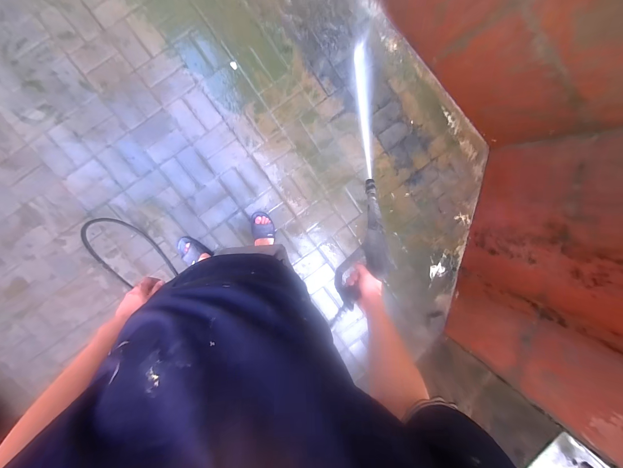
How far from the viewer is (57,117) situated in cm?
137.4

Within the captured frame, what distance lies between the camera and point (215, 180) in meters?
1.47

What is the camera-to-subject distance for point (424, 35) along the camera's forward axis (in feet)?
4.86

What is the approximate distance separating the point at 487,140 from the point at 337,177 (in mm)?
992

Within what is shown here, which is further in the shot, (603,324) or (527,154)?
(527,154)

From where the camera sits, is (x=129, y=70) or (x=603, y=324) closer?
(x=603, y=324)

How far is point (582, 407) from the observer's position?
3.764ft

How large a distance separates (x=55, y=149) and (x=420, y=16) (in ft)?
6.59

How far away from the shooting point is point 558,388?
1249mm

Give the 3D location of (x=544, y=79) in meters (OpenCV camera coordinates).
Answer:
(1.045, -0.694, 1.226)

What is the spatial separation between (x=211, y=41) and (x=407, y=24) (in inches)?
41.52

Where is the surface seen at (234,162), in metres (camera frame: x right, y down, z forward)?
(-0.415, -0.388, 1.476)

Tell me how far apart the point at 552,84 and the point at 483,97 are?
1.116ft

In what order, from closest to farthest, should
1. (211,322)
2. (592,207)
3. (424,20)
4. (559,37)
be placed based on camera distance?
1. (211,322)
2. (559,37)
3. (592,207)
4. (424,20)

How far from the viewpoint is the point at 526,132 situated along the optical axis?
146.0cm

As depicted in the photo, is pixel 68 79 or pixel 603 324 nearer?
pixel 603 324

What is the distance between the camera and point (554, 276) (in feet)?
4.28

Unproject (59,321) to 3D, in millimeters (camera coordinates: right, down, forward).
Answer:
(-1494, 517, 1615)

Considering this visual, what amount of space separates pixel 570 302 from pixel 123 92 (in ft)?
7.76

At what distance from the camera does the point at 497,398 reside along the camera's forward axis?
1.41 m

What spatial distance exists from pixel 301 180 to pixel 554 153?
130.9 centimetres

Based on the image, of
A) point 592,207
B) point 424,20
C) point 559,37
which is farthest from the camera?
point 424,20

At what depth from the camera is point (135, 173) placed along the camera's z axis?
1434 mm
